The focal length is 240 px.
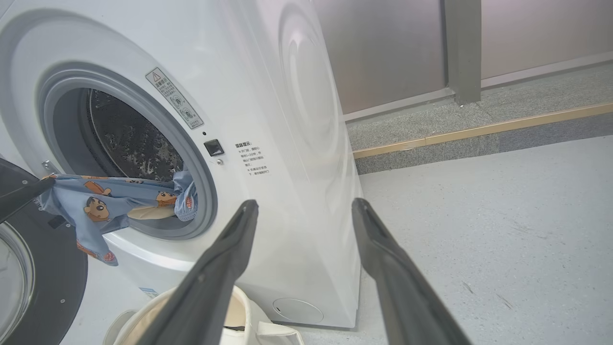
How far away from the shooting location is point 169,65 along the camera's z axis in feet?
0.845

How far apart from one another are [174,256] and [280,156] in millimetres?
409

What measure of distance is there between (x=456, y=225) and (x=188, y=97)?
2.355ft

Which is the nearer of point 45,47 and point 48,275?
point 45,47

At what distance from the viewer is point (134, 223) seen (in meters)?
0.493

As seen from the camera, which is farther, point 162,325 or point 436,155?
point 436,155

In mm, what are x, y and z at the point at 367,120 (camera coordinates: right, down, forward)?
(317, -251, 1187)

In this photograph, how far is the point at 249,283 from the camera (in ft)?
1.545

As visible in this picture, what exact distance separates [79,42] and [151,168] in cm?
30.9

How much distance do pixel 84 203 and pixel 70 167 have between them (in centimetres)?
18.9

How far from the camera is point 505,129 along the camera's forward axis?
2.624 feet

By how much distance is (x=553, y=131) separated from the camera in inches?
29.98

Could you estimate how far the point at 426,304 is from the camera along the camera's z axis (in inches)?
2.46

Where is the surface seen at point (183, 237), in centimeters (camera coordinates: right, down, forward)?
(-24.8, 13.7, 48.0)

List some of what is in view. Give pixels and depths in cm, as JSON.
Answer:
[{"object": "tan strip", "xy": [478, 129], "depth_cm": 82.8}]

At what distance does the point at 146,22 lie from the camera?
0.238m

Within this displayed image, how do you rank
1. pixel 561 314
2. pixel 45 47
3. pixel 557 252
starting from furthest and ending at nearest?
pixel 557 252 > pixel 561 314 > pixel 45 47

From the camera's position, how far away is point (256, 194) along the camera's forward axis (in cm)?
33.3
